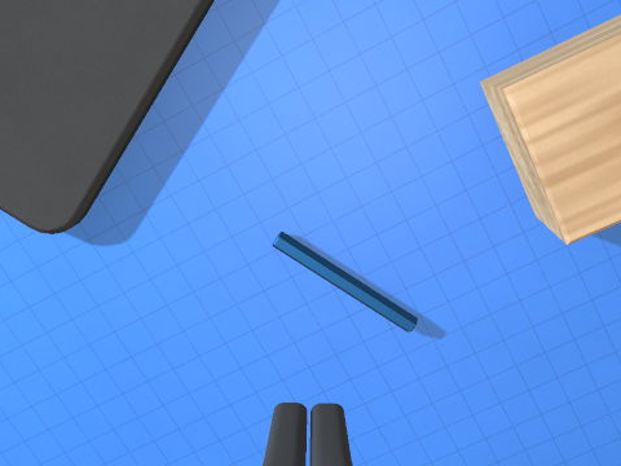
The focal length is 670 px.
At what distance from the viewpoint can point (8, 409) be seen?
0.717 feet

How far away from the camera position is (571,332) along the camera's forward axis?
7.88 inches

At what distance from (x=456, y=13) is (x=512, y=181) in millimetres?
49

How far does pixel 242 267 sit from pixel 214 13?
0.237 ft

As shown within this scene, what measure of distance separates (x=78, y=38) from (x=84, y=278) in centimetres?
7.1

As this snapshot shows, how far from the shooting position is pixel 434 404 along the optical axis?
8.25 inches

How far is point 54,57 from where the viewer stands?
179 mm

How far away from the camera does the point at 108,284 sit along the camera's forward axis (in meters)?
0.20

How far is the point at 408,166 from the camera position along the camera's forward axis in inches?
7.46

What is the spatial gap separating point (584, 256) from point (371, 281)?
0.205 feet

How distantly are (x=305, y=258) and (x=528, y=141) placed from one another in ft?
0.23

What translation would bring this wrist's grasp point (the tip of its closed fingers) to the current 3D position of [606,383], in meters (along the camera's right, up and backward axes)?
(0.092, -0.008, -0.070)

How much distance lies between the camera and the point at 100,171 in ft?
0.61

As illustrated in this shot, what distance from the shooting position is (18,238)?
0.664 feet

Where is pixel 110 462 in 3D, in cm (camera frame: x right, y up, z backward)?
(-6.5, -7.5, -22.2)

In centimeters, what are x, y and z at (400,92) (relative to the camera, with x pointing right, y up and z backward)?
(2.5, 3.9, -18.4)

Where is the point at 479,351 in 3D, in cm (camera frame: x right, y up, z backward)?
(5.2, -3.6, -20.4)

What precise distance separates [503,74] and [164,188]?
9.9cm

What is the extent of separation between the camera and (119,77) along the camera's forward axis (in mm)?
179
